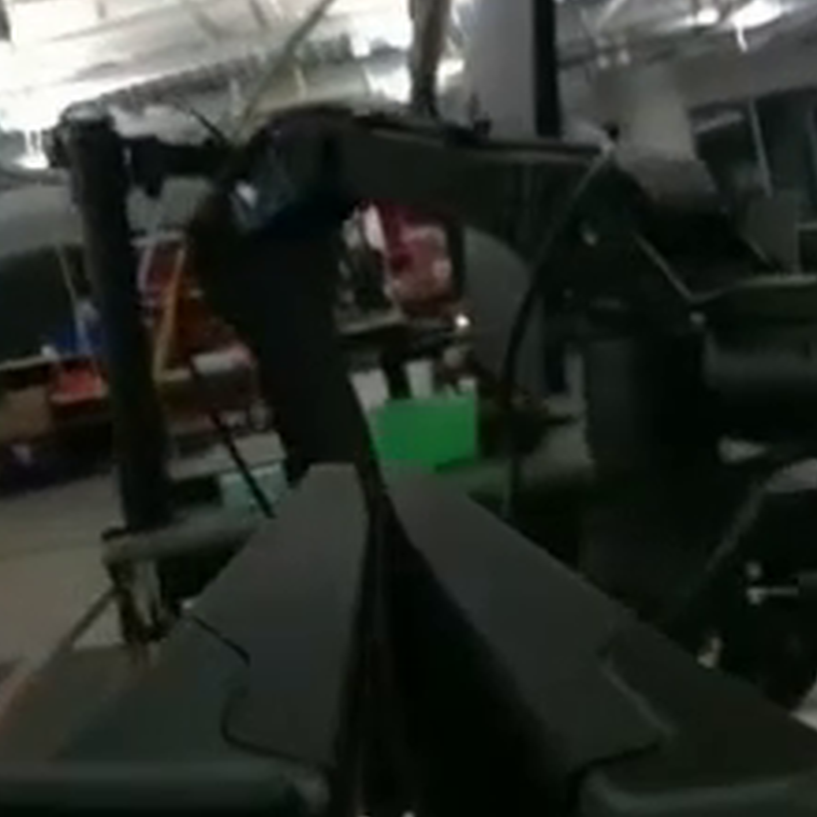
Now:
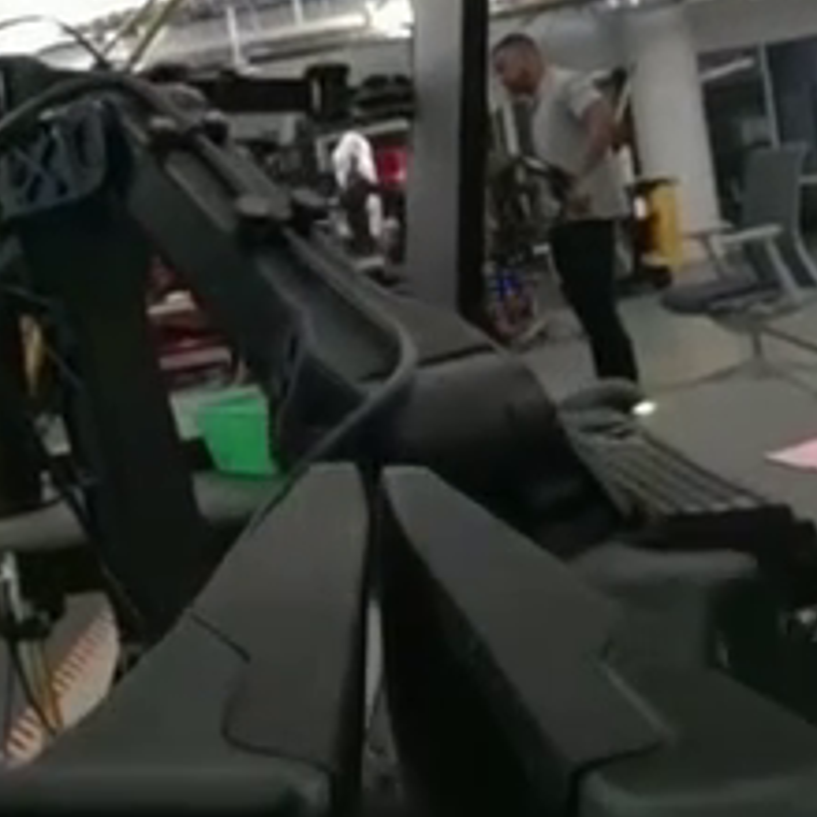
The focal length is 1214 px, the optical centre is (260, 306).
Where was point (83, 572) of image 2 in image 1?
[201, 578]
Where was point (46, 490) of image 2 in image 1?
[175, 509]
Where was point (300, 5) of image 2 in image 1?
[301, 75]
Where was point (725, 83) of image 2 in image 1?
[717, 136]
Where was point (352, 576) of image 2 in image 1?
on the gripper
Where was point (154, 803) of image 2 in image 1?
on the gripper
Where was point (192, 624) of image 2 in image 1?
on the gripper
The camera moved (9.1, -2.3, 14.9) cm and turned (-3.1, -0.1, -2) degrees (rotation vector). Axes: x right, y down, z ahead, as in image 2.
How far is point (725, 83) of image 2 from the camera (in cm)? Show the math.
In image 1: (717, 136)
Lens distortion: small
Without the rotation = (717, 136) rotated by (3.1, 0.1, 2) degrees = (730, 85)
Disparity in x = 730 - 725 = 5 px, too small to triangulate
Depth ≈ 509.9 cm
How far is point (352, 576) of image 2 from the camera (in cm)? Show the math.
In image 1: it moves with the camera, so can't triangulate
Depth ≈ 8.0 cm
